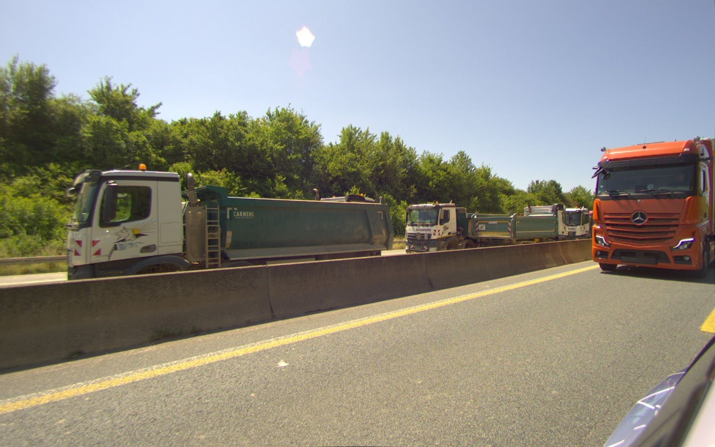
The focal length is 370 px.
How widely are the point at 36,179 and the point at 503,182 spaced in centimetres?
6912

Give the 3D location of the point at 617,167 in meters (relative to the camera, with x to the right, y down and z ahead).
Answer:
(8.04, -1.52, 11.23)

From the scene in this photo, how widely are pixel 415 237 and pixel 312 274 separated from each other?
580 inches

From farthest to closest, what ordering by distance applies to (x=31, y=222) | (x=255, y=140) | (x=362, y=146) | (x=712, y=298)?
(x=362, y=146) → (x=255, y=140) → (x=31, y=222) → (x=712, y=298)

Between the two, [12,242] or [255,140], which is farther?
[255,140]

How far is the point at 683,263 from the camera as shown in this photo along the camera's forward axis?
9680 mm

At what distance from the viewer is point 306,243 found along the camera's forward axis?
34.5 feet

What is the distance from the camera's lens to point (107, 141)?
28.6 m

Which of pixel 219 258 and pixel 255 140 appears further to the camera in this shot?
pixel 255 140

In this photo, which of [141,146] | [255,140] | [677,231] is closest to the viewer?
[677,231]

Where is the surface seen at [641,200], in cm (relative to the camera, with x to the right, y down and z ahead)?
(806, -51, 1031)

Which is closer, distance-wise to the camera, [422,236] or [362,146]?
[422,236]

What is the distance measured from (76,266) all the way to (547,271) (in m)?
12.1

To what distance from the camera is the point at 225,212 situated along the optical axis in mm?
8880

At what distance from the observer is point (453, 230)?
73.4ft

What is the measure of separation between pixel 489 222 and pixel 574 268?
349 inches

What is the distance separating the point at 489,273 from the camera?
10.0m

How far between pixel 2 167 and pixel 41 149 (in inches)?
169

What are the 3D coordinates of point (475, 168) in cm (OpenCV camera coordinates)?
(1864, -736, 5615)

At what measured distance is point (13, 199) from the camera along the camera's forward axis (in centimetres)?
2122

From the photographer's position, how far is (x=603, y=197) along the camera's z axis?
11083mm

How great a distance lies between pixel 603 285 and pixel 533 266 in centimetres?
319

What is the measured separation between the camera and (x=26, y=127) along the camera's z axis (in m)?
26.7
